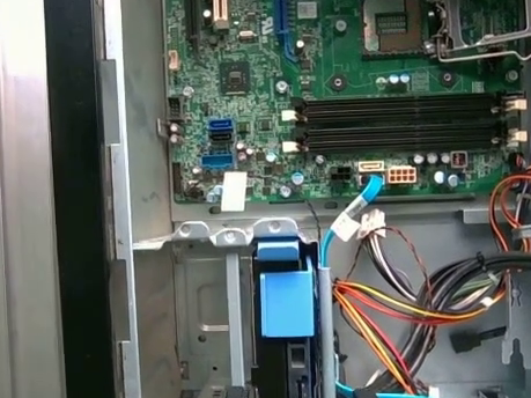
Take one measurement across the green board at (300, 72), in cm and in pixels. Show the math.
Physical size ≈ 24.0 cm
Edges: (169, 75), (517, 69)
Size in pixels = √((517 − 169)² + (75 − 69)²) = 348 px
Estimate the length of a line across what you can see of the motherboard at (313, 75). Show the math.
Physical size ≈ 24.3 cm
Edges: (168, 75), (520, 75)
Size in pixels = 520 − 168 = 352 px
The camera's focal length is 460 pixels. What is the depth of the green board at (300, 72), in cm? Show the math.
Distance from the camera = focal length × physical size ÷ size in pixels = 460 × 24.0 ÷ 348 = 31.7 cm
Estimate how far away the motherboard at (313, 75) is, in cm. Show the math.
Distance from the camera = focal length × physical size ÷ size in pixels = 460 × 24.3 ÷ 352 = 31.8 cm
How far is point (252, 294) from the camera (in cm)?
18.9
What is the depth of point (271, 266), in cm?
18.4
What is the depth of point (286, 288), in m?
0.18
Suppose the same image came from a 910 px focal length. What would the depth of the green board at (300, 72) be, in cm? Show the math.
Distance from the camera = focal length × physical size ÷ size in pixels = 910 × 24.0 ÷ 348 = 62.8 cm
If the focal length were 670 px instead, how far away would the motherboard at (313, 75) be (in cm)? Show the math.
Distance from the camera = focal length × physical size ÷ size in pixels = 670 × 24.3 ÷ 352 = 46.3 cm
